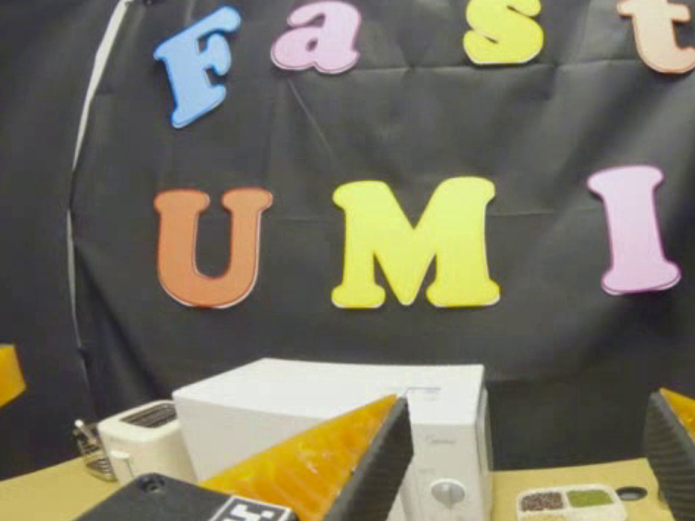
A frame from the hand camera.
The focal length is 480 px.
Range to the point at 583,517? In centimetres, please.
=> The distance between the lens and the point at 583,517 is 55.4 cm.
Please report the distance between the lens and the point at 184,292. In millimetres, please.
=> From where the picture was taken, the point at 184,292 is about 1098 mm away.
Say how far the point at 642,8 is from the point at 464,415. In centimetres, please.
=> distance from the point at 642,8 to the point at 464,415 is roughly 114.8 cm
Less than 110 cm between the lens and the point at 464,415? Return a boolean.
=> true
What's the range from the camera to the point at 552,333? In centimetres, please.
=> The camera sees the point at 552,333 at a depth of 88.5 cm.
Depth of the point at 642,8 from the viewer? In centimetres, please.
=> Relative to the camera, the point at 642,8 sits at a depth of 84.9 cm.
